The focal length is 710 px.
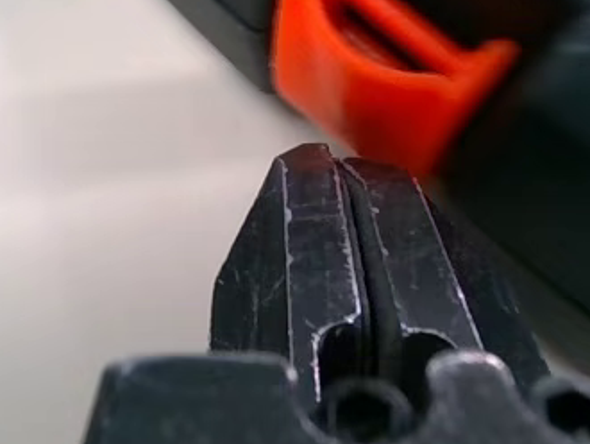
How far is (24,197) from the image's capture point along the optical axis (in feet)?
0.432

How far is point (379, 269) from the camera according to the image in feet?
0.225

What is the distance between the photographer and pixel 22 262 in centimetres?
12.7

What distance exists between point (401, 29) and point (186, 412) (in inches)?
2.21

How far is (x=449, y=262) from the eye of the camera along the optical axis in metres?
0.070

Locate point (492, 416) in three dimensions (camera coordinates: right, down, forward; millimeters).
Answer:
(14, 14, 52)

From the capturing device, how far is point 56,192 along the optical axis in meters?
0.132

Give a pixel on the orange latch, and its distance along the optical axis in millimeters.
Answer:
(379,63), 90 millimeters

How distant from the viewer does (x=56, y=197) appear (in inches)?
5.19

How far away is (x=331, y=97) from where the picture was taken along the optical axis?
0.093 metres

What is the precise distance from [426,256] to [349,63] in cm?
2.9

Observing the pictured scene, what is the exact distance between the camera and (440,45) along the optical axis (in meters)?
0.085

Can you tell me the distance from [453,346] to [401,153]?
35 mm

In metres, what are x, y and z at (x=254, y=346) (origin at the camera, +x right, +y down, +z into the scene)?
(-0.003, 0.011, 0.062)

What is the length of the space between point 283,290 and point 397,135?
0.032 m
